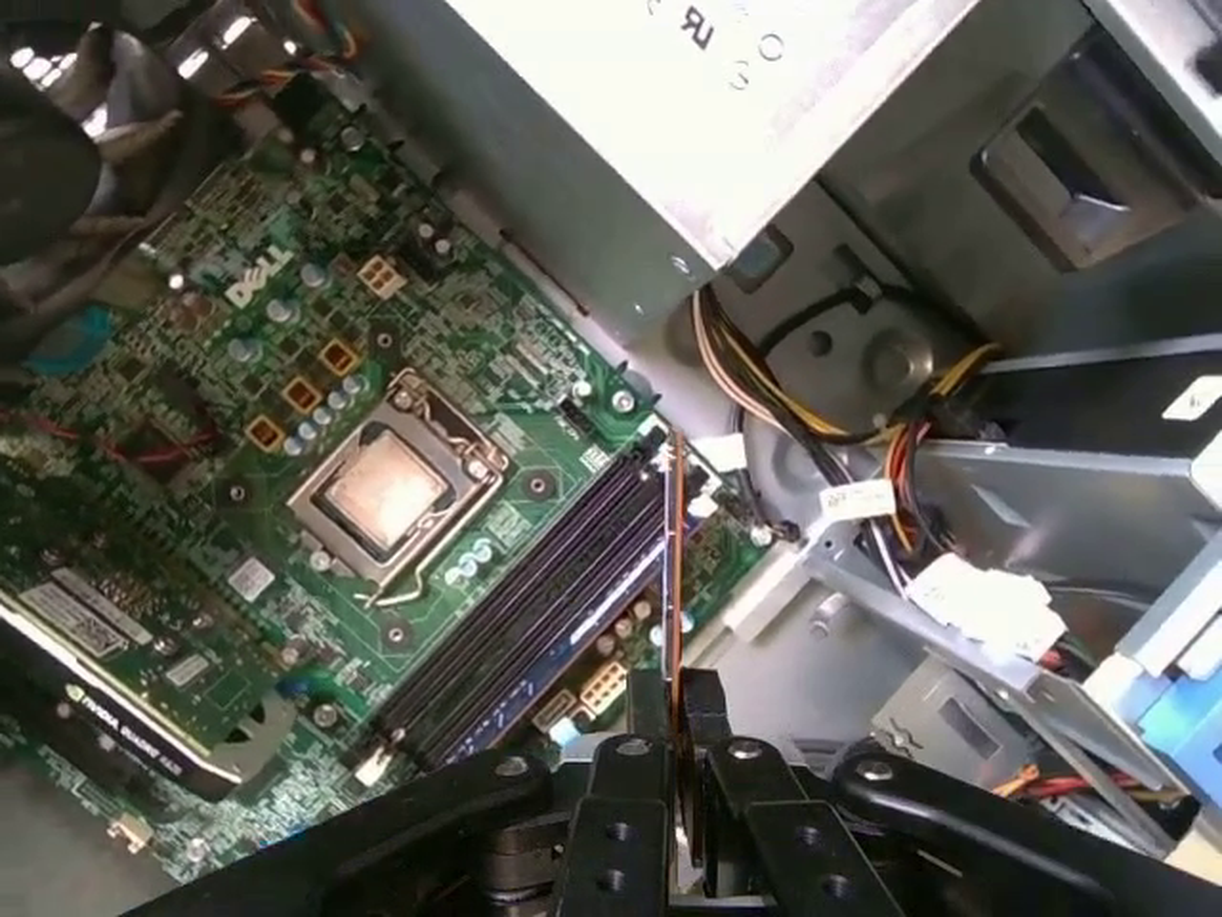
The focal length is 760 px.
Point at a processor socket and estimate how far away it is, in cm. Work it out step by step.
Position in the image: (413, 472)
Endpoints: (336, 557), (461, 417)
Apparent size = sqrt((461 - 336)**2 + (557 - 417)**2) = 188 px
Actual size ~ 6.6 cm
Distance from the camera = focal length * actual size / apparent size = 760 * 6.6 / 188 = 26.7 cm
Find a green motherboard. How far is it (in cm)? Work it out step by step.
Position in the image: (333, 419)
Endpoints: (55, 782), (484, 245)
Apparent size = sqrt((484 - 55)**2 + (782 - 245)**2) = 687 px
Actual size ~ 24.4 cm
Distance from the camera = focal length * actual size / apparent size = 760 * 24.4 / 687 = 27.0 cm
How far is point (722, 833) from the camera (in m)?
0.104
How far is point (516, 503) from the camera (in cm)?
27.6
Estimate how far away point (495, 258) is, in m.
0.270
